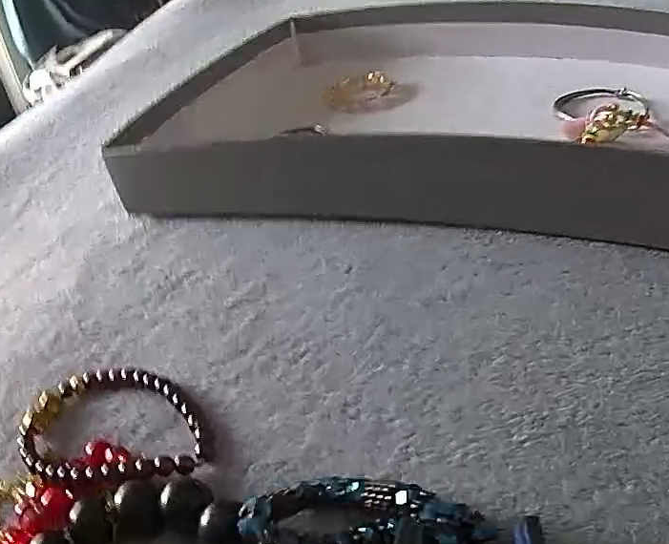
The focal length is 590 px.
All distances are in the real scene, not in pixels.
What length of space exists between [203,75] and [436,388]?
0.786 ft

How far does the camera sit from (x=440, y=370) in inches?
6.11

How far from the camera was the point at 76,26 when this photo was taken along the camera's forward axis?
5.588 feet

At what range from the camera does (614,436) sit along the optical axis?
12.6 cm

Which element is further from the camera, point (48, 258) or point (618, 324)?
point (48, 258)

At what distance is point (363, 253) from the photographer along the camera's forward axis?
203mm

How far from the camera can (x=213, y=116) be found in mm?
319

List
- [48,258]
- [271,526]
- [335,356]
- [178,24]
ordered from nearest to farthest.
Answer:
1. [271,526]
2. [335,356]
3. [48,258]
4. [178,24]

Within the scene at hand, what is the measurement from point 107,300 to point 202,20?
0.43 m

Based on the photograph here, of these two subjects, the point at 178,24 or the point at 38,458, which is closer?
the point at 38,458

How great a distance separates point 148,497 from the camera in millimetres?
137

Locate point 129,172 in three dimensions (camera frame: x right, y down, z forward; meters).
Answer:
(-0.091, -0.047, 0.248)

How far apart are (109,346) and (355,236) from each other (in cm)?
9.7

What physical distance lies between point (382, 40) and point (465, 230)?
210 mm

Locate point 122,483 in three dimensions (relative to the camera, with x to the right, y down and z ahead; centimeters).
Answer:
(-6.1, 5.4, 14.7)

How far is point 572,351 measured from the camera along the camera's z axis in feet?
0.49

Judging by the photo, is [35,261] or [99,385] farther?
[35,261]

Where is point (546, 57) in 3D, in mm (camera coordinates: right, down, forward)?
(118, -133, 320)

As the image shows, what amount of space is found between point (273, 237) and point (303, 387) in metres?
0.08

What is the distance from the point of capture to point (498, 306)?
0.553ft

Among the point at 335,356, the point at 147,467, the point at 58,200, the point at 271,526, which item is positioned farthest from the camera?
the point at 58,200

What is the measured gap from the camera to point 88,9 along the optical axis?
1.76m

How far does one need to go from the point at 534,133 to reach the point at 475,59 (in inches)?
4.31
